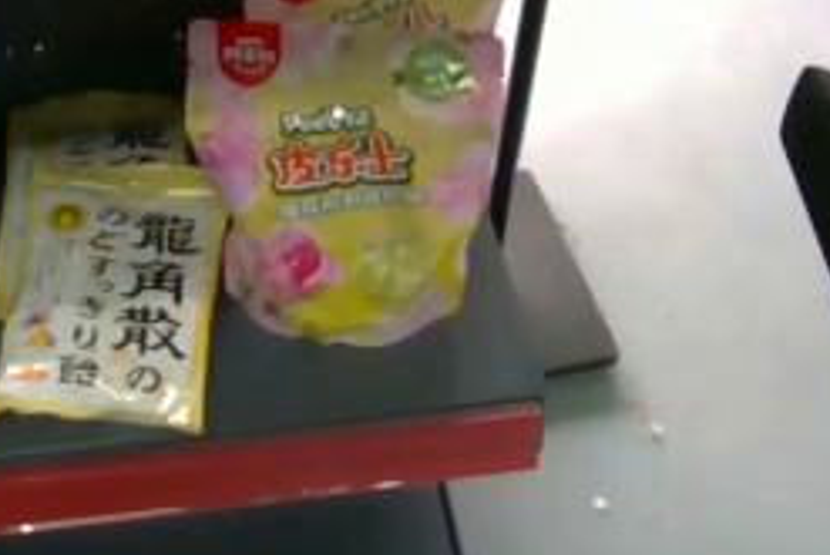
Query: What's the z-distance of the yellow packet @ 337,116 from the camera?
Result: It's about 0.615 m away.
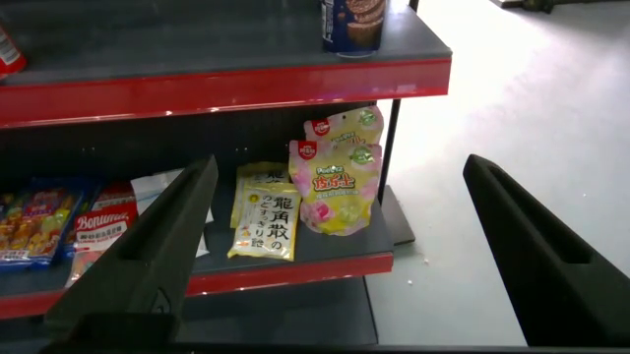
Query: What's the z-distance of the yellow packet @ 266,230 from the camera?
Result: It's about 0.684 m away.
